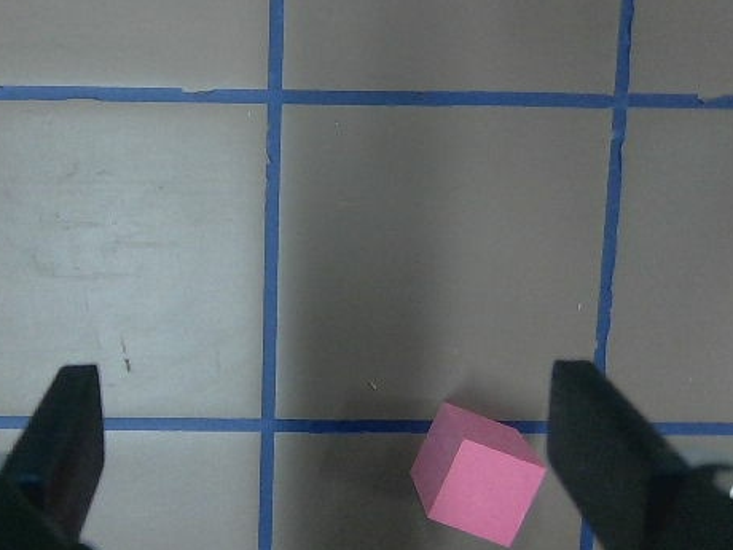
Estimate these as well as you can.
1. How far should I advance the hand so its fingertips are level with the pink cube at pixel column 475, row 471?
28.7 cm
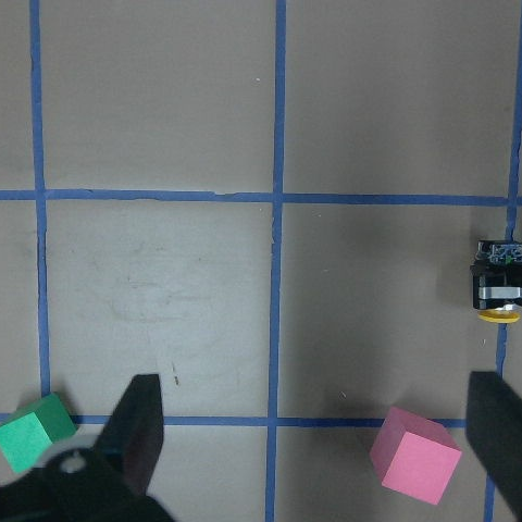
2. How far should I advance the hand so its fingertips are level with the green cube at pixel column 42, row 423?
29.0 cm
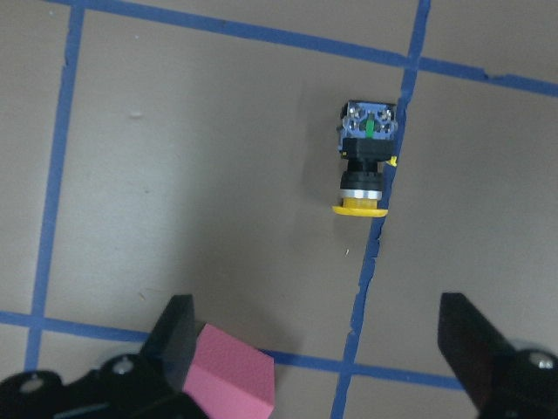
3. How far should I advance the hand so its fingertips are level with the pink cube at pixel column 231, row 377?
8.3 cm
